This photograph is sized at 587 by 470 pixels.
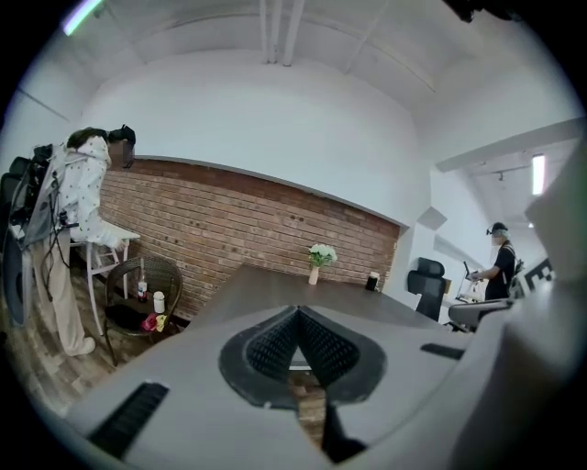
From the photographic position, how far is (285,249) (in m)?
1.065

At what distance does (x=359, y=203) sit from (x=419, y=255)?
859 millimetres

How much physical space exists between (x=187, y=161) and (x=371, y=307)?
161.5cm

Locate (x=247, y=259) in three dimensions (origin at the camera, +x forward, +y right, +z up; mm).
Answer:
(1016, -368, -184)

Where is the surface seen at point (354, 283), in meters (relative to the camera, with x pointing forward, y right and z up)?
(1.173, 0.539, -0.439)

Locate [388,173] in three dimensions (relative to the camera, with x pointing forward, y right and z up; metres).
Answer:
(1.063, 0.847, 0.568)

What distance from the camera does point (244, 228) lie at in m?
1.010

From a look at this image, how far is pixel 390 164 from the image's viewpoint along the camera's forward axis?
106.7 centimetres

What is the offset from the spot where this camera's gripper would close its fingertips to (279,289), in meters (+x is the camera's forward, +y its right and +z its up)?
(0.600, -0.094, -0.238)

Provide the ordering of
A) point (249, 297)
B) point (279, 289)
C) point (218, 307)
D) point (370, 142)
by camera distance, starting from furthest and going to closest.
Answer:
1. point (370, 142)
2. point (279, 289)
3. point (249, 297)
4. point (218, 307)

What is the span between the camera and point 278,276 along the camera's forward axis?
925 millimetres

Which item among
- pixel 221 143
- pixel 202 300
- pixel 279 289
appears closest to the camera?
pixel 279 289

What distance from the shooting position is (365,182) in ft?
3.352

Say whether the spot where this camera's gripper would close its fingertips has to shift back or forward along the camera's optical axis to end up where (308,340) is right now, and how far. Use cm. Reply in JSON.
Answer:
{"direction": "back", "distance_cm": 2.1}

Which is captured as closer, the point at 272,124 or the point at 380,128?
the point at 272,124

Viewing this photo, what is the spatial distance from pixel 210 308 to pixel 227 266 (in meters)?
0.654

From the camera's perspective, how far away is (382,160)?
1.050 metres

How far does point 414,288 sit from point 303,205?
4.089 feet

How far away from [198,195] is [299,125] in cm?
96.5

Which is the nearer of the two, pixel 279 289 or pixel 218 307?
pixel 218 307

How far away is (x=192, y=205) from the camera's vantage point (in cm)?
93.4

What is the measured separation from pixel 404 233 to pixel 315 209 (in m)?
0.959

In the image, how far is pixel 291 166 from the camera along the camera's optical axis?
0.921 metres

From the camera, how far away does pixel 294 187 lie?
1068 mm

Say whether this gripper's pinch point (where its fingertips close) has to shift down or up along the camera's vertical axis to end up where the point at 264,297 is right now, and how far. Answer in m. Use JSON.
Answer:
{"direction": "down", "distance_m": 0.225}

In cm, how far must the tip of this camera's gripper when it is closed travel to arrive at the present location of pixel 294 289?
69.9

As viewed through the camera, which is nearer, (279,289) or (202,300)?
(279,289)
